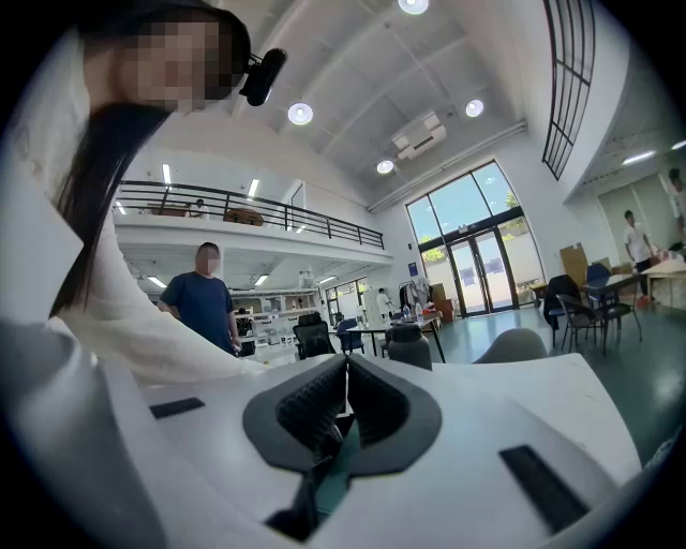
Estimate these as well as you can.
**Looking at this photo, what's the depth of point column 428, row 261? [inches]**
186.0 in or so.

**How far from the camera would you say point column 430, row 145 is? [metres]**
Approximately 3.621 m.

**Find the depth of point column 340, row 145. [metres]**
About 3.953 m from the camera.

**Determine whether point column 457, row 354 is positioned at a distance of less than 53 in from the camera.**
No

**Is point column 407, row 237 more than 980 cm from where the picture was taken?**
No

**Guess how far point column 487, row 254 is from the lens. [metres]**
About 3.451 m.

